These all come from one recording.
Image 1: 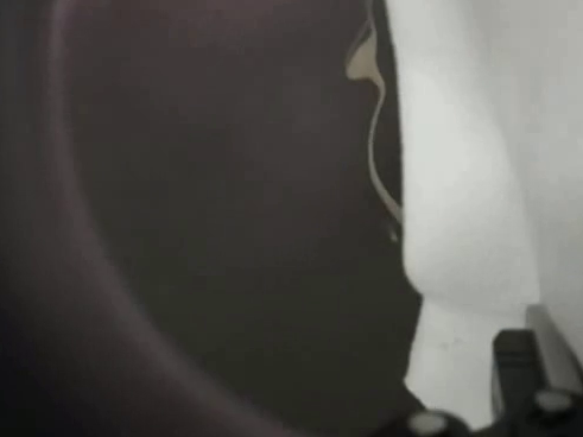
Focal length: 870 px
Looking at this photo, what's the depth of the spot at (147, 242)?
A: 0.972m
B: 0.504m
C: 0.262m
C
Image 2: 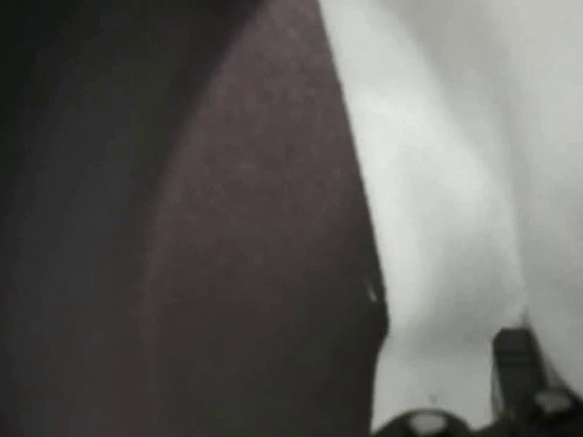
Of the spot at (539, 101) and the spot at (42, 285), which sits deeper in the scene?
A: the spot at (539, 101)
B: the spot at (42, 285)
B
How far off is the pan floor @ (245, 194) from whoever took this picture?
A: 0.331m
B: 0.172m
B
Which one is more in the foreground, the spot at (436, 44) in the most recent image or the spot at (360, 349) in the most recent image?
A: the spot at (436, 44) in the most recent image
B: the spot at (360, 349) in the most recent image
A
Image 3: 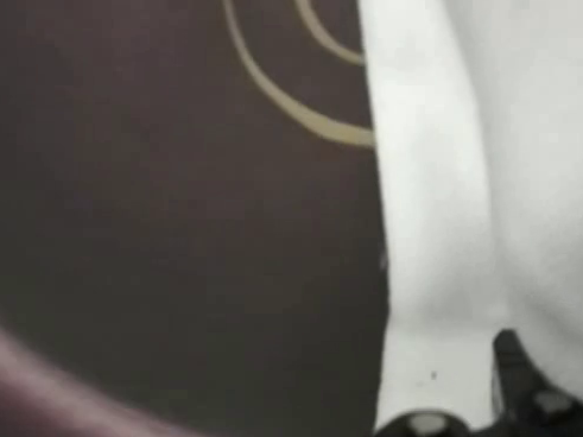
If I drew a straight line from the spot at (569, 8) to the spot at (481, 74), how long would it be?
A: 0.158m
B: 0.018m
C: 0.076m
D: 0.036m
B
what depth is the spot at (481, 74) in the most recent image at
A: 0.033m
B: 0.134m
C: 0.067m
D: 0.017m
B
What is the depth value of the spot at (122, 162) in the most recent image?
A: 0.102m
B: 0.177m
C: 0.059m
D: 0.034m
B
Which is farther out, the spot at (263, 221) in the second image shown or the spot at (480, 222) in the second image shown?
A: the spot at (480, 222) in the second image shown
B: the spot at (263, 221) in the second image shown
B
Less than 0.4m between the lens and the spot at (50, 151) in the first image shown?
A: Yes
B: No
A
